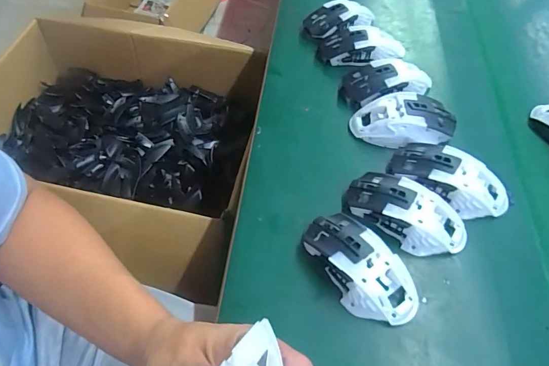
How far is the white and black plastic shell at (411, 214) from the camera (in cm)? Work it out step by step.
Endpoints: (354, 179), (462, 250)
Actual size ≈ 13.1 cm
Size in pixels = sqrt((462 - 354)^2 + (250 - 179)^2) = 129 px
Focal length ≈ 390 px
Depth = focal length * actual size / size in pixels = 390 * 13.1 / 129 = 39.6 cm
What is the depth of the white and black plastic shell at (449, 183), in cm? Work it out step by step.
Endpoints: (399, 147), (505, 211)
Actual size ≈ 13.1 cm
Size in pixels = sqrt((505 - 399)^2 + (211 - 147)^2) = 124 px
Depth = focal length * actual size / size in pixels = 390 * 13.1 / 124 = 41.2 cm
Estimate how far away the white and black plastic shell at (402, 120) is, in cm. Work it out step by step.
Endpoints: (348, 127), (454, 116)
Actual size ≈ 12.9 cm
Size in pixels = sqrt((454 - 348)^2 + (127 - 116)^2) = 107 px
Depth = focal length * actual size / size in pixels = 390 * 12.9 / 107 = 47.0 cm
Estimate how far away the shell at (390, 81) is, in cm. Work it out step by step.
Endpoints: (338, 95), (429, 76)
Actual size ≈ 12.1 cm
Size in pixels = sqrt((429 - 338)^2 + (95 - 76)^2) = 93 px
Depth = focal length * actual size / size in pixels = 390 * 12.1 / 93 = 50.7 cm
